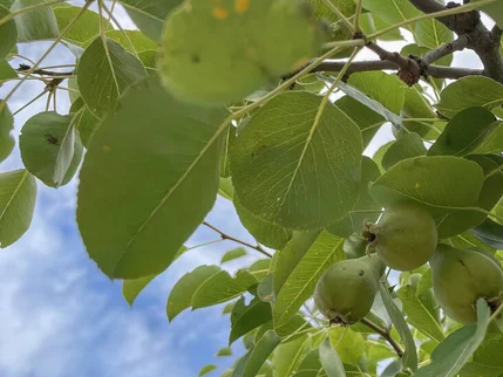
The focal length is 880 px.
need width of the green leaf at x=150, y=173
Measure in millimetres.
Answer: 58 mm.
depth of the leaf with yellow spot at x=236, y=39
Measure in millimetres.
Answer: 228 mm.
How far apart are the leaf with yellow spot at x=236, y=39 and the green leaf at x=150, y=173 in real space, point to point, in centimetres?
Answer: 6.4 cm.
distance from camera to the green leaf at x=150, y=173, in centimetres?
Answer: 27.1 cm.
